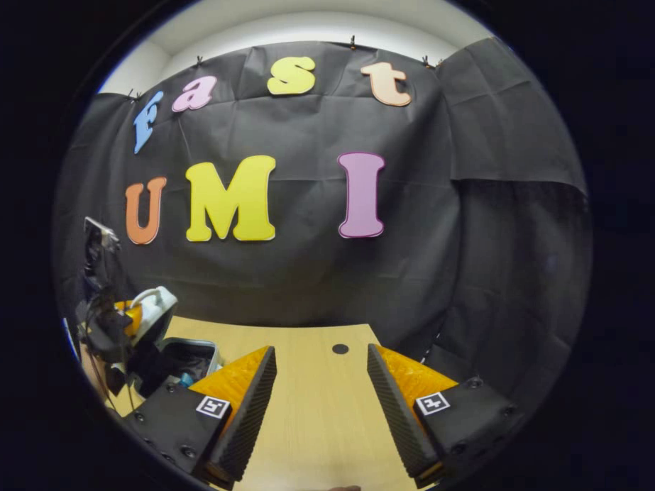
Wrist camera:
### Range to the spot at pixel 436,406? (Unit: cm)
6.1 cm, roughly.

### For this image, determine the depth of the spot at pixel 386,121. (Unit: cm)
It's 72.6 cm away.

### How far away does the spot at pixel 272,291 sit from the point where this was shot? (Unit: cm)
About 79.9 cm from the camera.

